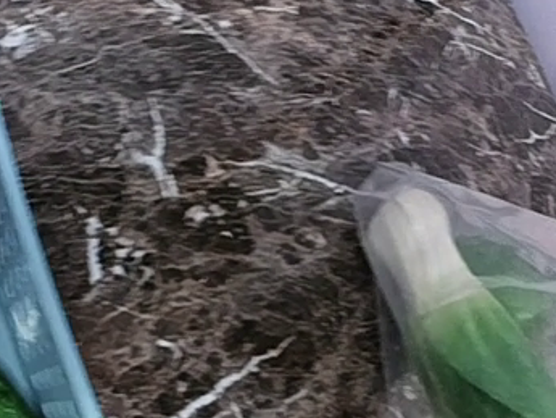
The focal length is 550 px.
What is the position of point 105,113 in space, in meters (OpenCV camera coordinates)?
(-0.105, -0.060, 0.326)

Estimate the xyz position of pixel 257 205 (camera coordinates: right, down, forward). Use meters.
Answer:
(-0.014, -0.002, 0.366)

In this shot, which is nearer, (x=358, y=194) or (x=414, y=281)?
(x=414, y=281)

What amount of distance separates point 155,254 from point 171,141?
0.08 m

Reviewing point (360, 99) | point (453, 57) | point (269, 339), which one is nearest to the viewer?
point (269, 339)

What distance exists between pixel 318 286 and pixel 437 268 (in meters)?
0.08

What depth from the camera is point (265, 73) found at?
1.349 feet

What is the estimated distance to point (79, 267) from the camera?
28.6cm

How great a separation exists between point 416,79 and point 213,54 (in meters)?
0.23

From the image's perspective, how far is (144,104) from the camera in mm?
344

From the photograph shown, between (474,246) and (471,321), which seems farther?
(474,246)

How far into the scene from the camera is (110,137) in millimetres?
323

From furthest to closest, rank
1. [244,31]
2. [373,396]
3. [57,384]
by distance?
[244,31] → [373,396] → [57,384]

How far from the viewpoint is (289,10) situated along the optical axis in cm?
45.4

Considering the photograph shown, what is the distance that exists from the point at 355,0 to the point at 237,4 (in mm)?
147

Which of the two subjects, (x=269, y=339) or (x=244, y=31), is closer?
(x=269, y=339)

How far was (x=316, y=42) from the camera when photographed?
1.500 ft

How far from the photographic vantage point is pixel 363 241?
0.40m

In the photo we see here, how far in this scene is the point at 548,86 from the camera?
0.73 m

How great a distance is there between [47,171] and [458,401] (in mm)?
263

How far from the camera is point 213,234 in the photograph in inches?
13.37

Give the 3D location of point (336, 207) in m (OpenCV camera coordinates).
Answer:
(0.042, -0.001, 0.405)

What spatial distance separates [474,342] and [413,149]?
0.758ft
